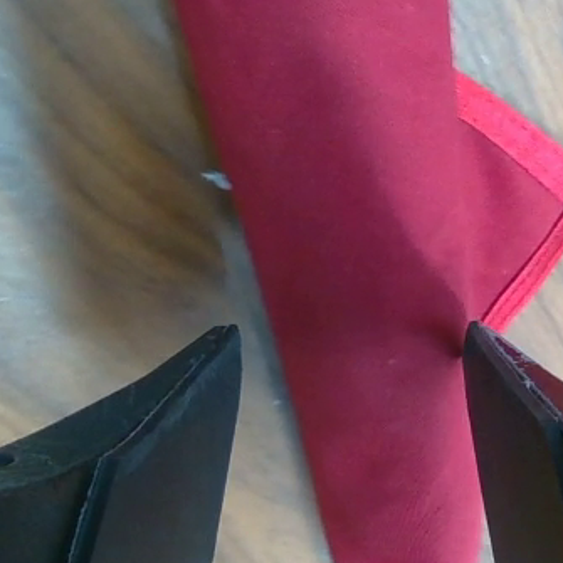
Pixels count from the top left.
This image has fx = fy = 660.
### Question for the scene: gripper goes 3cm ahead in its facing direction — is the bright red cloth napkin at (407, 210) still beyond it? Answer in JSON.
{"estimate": false}

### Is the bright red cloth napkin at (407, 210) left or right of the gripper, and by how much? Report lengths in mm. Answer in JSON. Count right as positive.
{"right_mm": 12}

